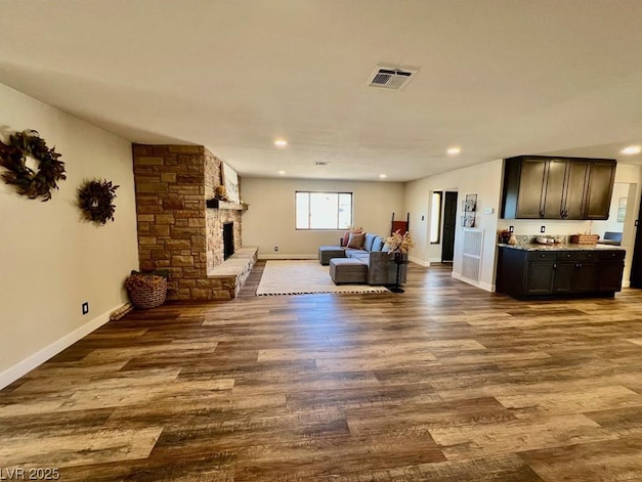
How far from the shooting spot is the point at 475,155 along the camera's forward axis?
14.8 feet

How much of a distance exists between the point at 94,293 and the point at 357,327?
3195 millimetres

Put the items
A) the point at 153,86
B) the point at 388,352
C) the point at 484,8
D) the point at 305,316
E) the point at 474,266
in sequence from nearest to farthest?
the point at 484,8
the point at 153,86
the point at 388,352
the point at 305,316
the point at 474,266

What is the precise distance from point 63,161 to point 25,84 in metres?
0.81

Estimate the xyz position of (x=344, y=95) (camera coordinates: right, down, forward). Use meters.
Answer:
(0.20, -1.23, 2.30)

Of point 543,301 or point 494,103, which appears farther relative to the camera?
point 543,301

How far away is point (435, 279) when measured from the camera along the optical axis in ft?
19.3

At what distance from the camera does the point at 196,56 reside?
1.74m

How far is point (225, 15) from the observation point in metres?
1.38

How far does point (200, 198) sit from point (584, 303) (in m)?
6.47

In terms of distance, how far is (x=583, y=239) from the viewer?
16.4ft

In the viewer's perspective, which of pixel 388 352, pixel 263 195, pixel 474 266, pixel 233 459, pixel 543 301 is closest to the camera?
pixel 233 459

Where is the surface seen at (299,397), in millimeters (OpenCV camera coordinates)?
(-165, 1213, 2080)

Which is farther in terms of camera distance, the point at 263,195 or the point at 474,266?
the point at 263,195

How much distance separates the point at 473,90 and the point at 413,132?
117 cm

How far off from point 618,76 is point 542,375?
2.43 metres

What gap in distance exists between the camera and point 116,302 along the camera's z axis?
3635mm

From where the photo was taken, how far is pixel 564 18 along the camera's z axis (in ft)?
4.43

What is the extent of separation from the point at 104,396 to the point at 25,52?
242 centimetres

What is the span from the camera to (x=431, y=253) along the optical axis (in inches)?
307

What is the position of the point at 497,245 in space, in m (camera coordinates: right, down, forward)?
(3.25, 0.08, 4.95)

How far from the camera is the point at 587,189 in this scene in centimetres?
481

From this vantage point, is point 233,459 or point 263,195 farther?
point 263,195
